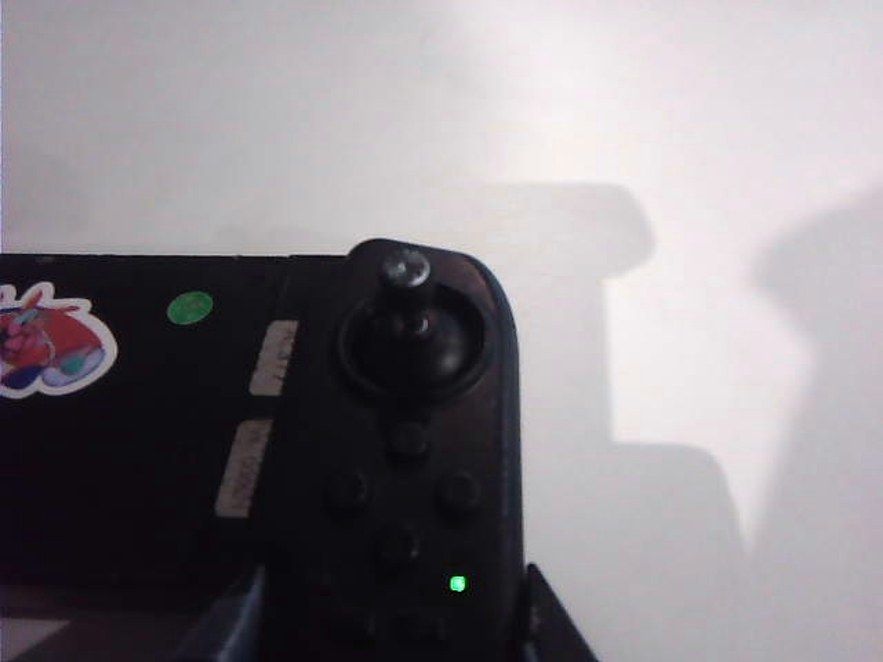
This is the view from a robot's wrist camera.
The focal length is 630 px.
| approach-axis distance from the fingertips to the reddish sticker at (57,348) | 0.052 m. |
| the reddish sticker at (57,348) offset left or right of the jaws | Left by 0.078 m. |
